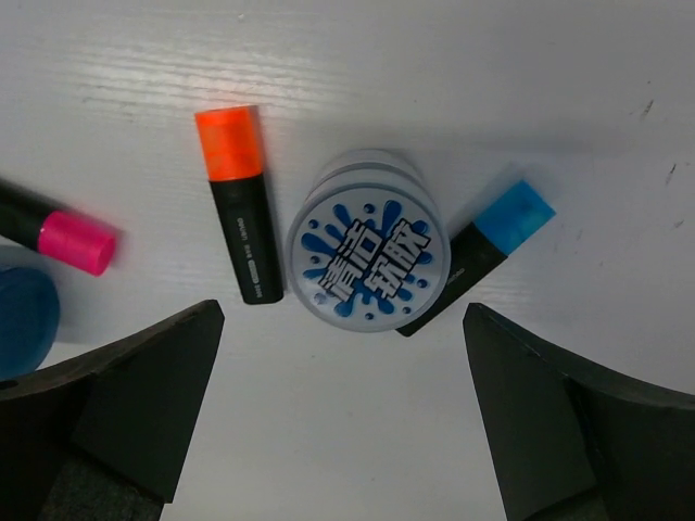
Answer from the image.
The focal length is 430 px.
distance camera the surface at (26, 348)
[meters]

0.233

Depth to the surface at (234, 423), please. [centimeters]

29.0

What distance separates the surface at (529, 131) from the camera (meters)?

0.210

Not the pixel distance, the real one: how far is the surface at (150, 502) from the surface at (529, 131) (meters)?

0.211

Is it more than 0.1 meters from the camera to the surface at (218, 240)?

Yep

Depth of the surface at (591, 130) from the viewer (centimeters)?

20.9

